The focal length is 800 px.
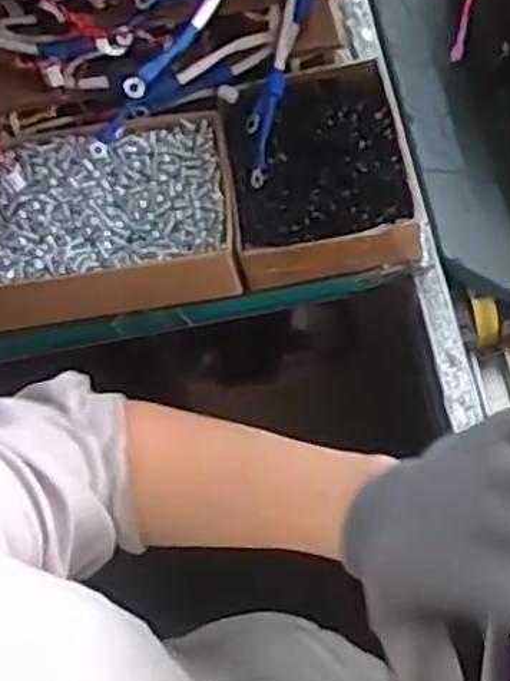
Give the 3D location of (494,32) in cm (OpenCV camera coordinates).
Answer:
(19.6, -25.0, 63.5)

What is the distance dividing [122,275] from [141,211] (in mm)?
65

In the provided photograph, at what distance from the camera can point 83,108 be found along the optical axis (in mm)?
665

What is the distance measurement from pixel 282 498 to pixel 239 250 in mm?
207

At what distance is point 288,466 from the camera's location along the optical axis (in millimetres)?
426

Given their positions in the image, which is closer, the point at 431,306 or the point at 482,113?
the point at 431,306

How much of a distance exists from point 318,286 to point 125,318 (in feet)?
0.479

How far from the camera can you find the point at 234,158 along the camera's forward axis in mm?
619

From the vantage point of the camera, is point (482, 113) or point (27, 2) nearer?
point (27, 2)

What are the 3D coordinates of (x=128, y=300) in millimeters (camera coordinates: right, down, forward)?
(-88, -28, 597)

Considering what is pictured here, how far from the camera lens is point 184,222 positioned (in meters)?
0.602

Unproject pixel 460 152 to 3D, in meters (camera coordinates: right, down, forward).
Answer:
(0.166, -0.150, 0.627)

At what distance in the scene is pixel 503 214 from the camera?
1.895 feet

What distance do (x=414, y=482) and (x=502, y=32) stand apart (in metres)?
0.447

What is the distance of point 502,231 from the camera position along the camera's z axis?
0.572 m

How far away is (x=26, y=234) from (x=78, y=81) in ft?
0.421

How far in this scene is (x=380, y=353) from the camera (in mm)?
1014

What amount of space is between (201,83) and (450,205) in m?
0.213

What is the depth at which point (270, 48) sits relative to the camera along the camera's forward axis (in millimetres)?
629

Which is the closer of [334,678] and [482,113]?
[334,678]

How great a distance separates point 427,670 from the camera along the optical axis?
294 millimetres
